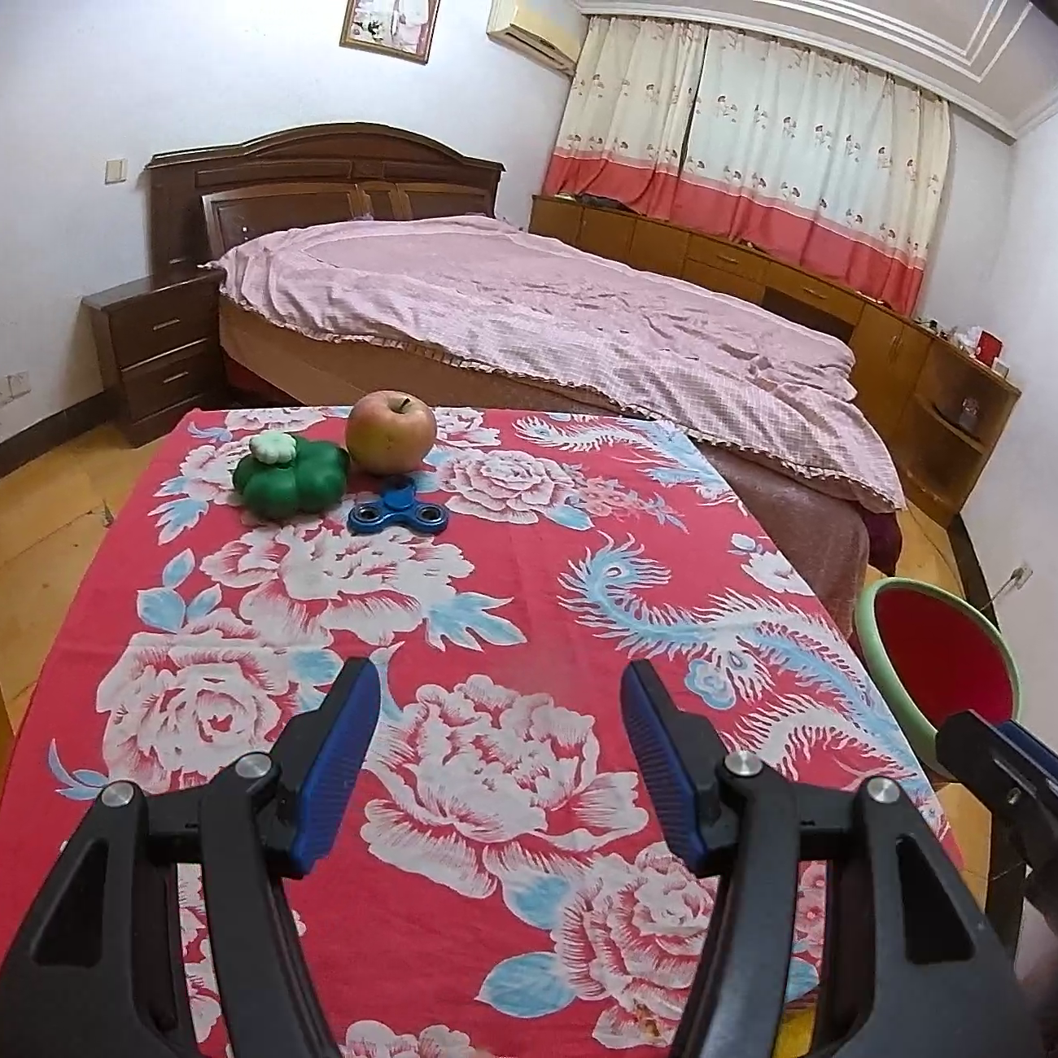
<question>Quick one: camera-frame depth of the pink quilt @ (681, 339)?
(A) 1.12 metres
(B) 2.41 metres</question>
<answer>A</answer>
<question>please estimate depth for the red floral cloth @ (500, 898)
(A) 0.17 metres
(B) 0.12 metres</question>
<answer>A</answer>
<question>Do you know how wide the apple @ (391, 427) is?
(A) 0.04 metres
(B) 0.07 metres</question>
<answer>B</answer>
